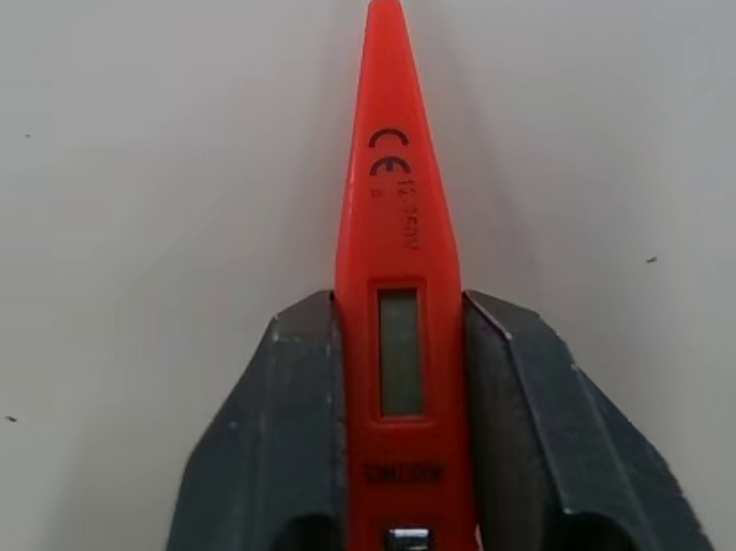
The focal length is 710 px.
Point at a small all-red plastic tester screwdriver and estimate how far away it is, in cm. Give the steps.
Location: (399, 297)
Edge pixels: (336, 306), (460, 303)
Apparent size = √((460 − 336)² + (306 − 303)²) = 124 px
Actual size ≈ 1.6 cm
Distance = focal length × actual size / apparent size = 710 × 1.6 / 124 = 9.2 cm
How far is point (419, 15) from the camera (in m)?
0.115
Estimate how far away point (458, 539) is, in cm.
8.2
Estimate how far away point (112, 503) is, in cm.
9.7
